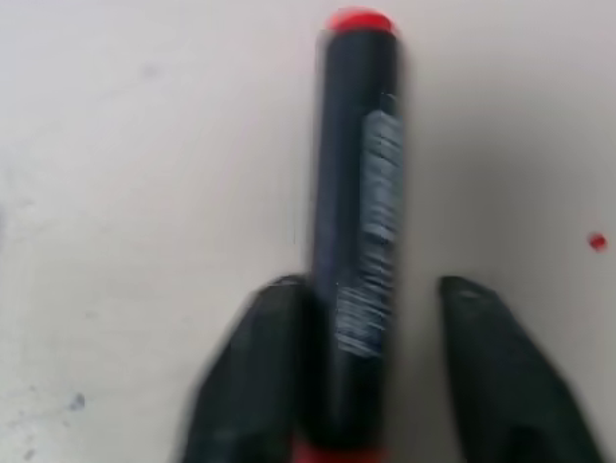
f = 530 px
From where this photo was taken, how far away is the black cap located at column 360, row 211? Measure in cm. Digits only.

10.8

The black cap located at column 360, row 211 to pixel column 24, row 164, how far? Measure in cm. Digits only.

7.6

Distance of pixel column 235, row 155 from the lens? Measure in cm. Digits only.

12.5

